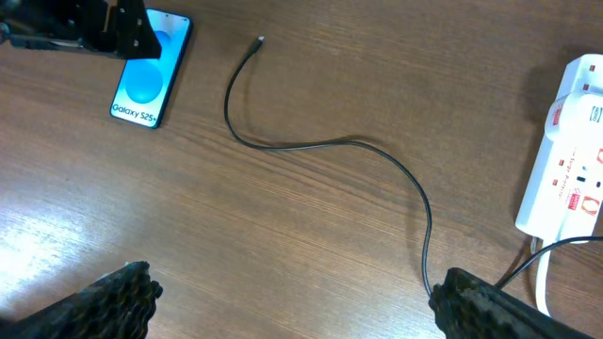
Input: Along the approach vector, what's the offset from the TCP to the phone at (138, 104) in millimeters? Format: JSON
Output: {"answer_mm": 334}
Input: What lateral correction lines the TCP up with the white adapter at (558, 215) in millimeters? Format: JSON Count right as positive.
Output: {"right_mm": 277}
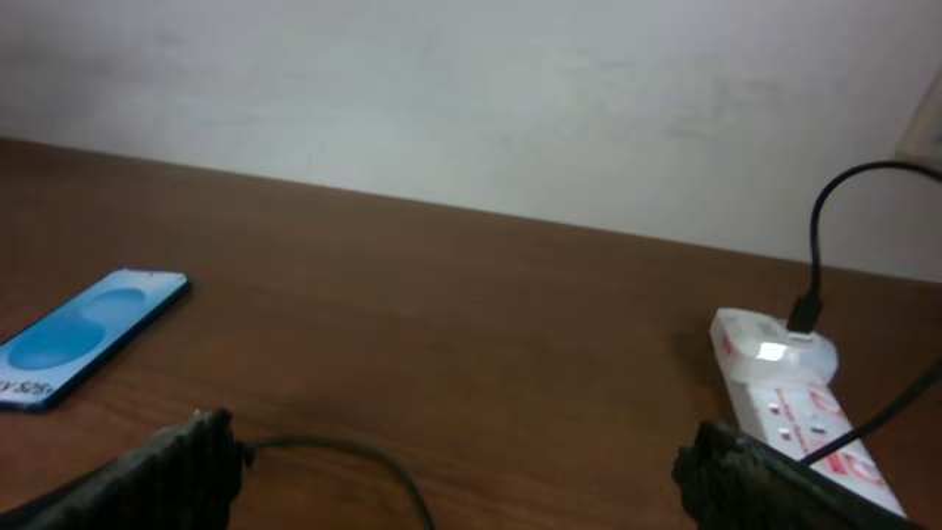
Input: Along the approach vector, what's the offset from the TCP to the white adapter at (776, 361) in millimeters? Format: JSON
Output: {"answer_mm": 197}
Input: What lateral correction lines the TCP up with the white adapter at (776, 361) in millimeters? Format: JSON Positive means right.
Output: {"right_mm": 210}
